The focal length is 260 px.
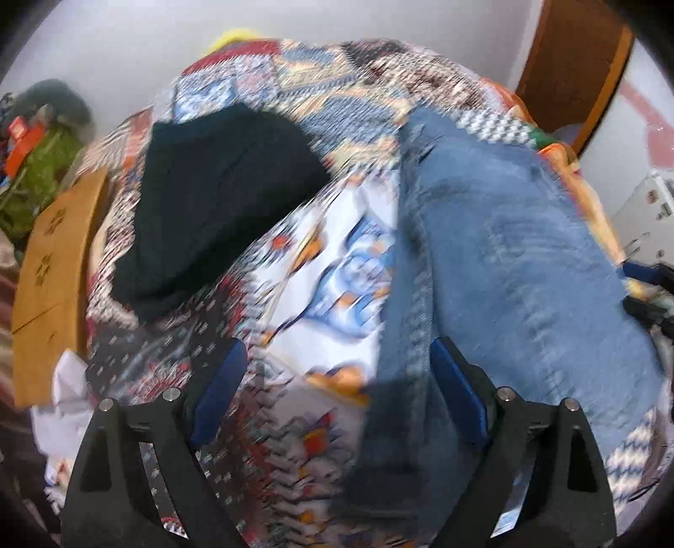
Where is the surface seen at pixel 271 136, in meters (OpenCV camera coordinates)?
(-0.066, -0.136, 0.228)

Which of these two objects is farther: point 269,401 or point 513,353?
point 269,401

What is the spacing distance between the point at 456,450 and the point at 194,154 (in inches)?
15.11

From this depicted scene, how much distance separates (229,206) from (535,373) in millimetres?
244

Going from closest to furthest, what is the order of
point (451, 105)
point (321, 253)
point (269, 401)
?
point (269, 401), point (321, 253), point (451, 105)

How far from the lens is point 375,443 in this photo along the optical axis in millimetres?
96

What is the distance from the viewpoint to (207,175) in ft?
0.783

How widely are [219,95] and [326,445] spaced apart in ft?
1.826

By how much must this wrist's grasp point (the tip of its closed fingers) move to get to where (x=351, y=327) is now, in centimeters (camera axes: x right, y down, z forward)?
(0.7, -0.6, 0.0)

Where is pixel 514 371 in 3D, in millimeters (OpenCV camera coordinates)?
(85, 48, 97)

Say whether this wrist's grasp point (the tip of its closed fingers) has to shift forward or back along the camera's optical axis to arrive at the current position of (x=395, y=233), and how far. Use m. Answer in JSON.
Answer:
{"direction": "forward", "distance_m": 0.034}

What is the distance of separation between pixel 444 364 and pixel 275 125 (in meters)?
0.266

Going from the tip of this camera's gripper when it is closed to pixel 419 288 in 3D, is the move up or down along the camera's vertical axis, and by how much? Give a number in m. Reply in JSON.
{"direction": "up", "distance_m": 0.026}

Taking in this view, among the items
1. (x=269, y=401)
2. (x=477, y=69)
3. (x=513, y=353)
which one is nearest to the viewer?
(x=513, y=353)

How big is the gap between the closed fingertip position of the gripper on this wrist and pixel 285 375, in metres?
0.036

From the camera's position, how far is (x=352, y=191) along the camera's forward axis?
0.182 metres

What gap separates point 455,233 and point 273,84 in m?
0.456

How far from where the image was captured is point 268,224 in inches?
8.08

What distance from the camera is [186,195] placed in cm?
22.7

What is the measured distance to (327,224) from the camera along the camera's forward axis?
0.170 metres

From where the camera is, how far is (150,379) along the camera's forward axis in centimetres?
18.3

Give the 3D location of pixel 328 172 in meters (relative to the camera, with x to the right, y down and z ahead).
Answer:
(-0.008, -0.082, 0.202)

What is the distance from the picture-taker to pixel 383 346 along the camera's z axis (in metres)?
0.121

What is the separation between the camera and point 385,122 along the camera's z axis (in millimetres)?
254

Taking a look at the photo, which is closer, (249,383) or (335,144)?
(249,383)

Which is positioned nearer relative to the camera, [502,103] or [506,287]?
[506,287]

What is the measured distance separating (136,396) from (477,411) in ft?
0.872
